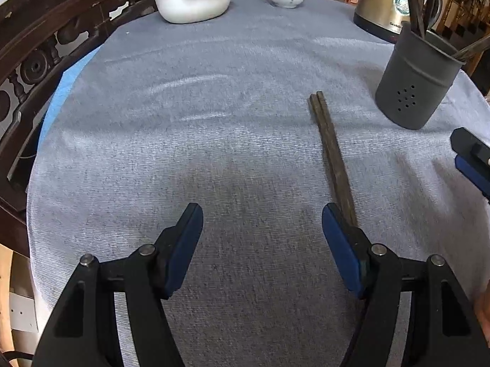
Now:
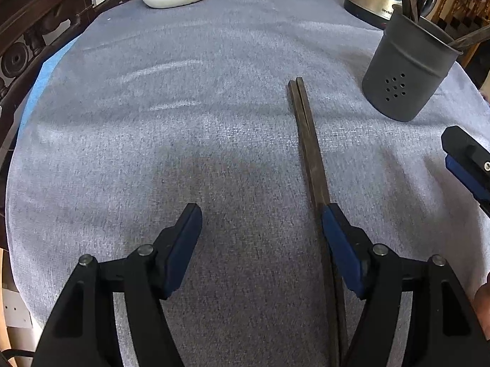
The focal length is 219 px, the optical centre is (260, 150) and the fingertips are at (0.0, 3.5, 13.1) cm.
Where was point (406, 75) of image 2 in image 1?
[415, 86]
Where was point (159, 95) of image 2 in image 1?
[188, 106]
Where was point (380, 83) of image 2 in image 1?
[392, 94]
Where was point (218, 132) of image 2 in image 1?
[249, 141]
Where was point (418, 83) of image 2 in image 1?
[426, 93]
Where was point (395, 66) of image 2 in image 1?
[405, 78]
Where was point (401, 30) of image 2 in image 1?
[410, 45]
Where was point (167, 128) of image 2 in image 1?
[201, 137]
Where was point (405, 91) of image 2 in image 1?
[415, 101]
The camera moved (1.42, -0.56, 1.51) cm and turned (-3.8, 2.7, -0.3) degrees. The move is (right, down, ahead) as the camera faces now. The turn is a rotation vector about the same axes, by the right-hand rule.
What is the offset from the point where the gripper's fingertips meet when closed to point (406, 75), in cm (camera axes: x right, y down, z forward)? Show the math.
Same point in image 1: (415, 86)
Lens distortion: too large to triangulate
Estimated depth ~ 15.3 cm
Right of the camera ~ 12.8 cm
Down from the camera ~ -6.7 cm
Offset = (right, down, depth) - fingertips = (12.8, -6.7, 15.3) - (0.0, 3.5, 13.1) = (12.8, -10.2, 2.2) cm
Between the fingers? no
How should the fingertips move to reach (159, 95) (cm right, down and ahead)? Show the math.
Same point in image 1: (188, 106)
Lens distortion: too large to triangulate
Estimated depth ~ 18.3 cm
Right of the camera ~ -9.4 cm
Down from the camera ~ -5.2 cm
Offset = (right, down, depth) - fingertips = (-9.4, -5.2, 18.3) - (0.0, 3.5, 13.1) = (-9.4, -8.7, 5.2) cm
Between the fingers? no
